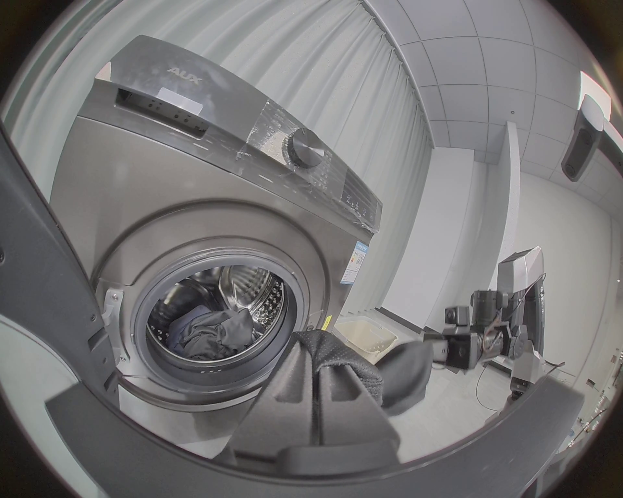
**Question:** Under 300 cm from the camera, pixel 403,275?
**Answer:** Yep

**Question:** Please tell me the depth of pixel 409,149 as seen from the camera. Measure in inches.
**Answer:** 64.6 in

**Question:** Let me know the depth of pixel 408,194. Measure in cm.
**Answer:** 188.7 cm

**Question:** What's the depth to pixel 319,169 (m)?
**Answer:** 0.262 m

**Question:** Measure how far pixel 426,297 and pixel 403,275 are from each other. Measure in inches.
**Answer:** 17.7 in

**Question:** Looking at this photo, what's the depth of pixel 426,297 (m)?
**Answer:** 2.004 m

